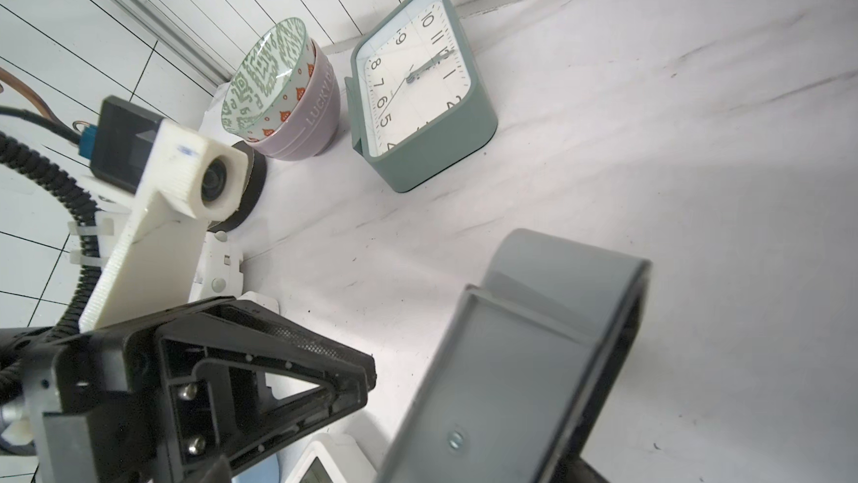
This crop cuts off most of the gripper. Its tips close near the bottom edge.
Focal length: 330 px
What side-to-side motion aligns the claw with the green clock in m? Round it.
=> 0.02 m to the right
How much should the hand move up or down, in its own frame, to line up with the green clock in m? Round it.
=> 0.08 m up
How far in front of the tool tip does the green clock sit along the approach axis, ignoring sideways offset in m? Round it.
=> 0.21 m
